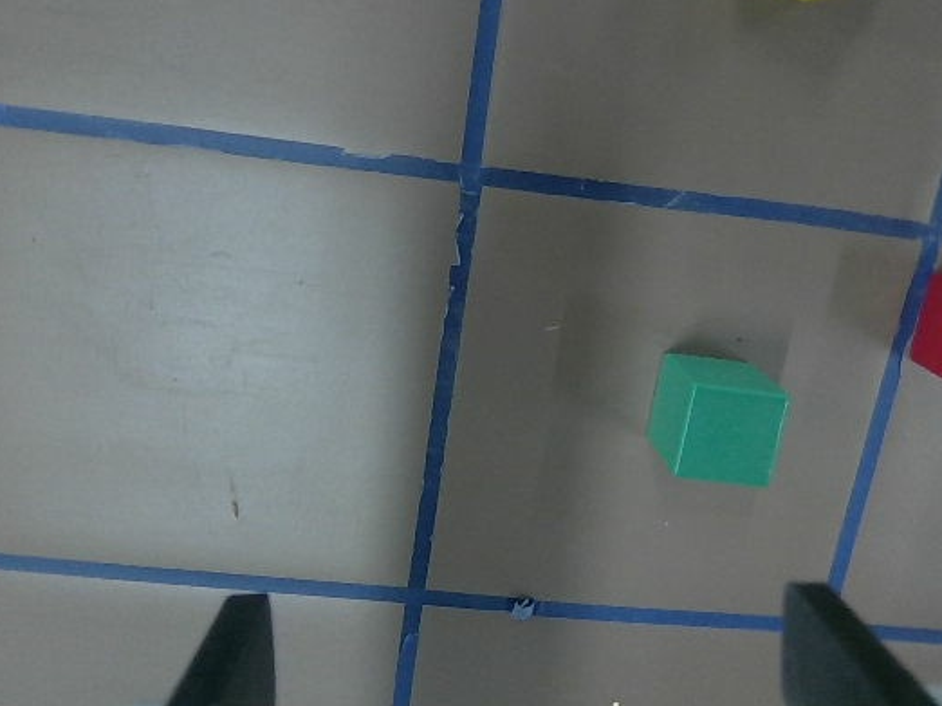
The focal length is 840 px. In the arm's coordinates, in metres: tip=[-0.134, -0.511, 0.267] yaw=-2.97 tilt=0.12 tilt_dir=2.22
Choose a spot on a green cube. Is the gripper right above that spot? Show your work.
Green cube: pixel (717, 410)
Going straight down, the gripper lands at: (452, 302)
Gap right in the image ≈ 0.123 m
Gap up in the image ≈ -0.048 m
Image right, in the arm's axes = (cos(yaw), sin(yaw)) = (cos(-2.97), sin(-2.97)) = (-0.985, -0.171)
Image up, in the arm's axes = (-sin(yaw), cos(yaw)) = (0.171, -0.985)
Move = gap right · image right + gap up · image up = 0.123 · (-0.985, -0.171) + (-0.048) · (0.171, -0.985) = (-0.129, 0.026) m
Target = tip + move = (-0.134, -0.511) + (-0.129, 0.026) = (-0.263, -0.485) m
Length of the move = √((-0.129)² + 0.026²) = 0.132 m
Lined up (within 0.02 m)? 0.132 ≥ 0.02, so no
